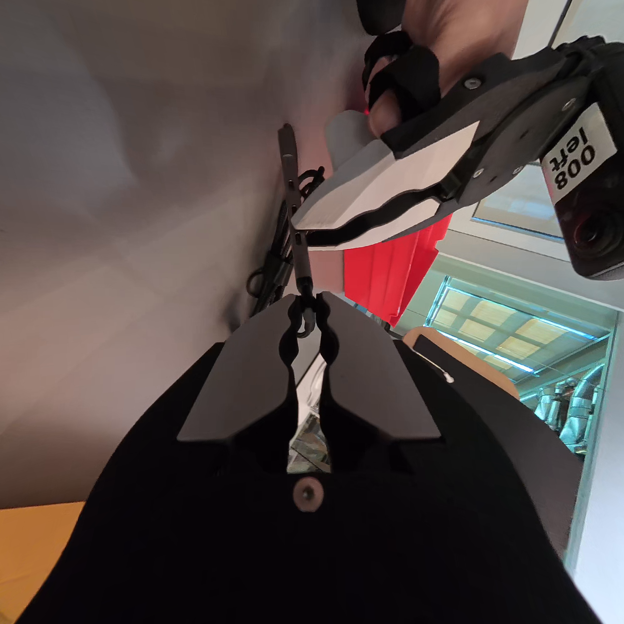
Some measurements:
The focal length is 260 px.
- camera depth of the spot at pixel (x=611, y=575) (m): 1.82
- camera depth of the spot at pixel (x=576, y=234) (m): 0.14
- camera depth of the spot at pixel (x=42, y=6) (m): 0.09
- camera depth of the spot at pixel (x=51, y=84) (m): 0.10
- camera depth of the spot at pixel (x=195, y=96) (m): 0.14
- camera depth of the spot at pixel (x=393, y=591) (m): 0.04
